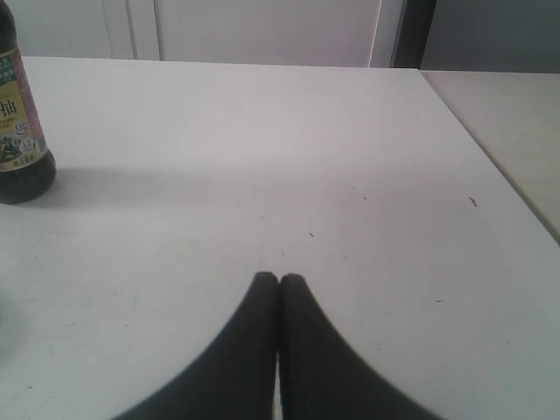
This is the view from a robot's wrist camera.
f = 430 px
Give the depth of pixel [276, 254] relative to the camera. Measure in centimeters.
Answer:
35.9
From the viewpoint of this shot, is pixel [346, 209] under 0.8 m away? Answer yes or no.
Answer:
Yes
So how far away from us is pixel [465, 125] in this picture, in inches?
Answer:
22.5
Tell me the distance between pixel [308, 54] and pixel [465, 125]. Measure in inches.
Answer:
26.6
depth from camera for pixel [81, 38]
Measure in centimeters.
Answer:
112.6
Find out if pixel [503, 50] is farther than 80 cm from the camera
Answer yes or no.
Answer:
Yes
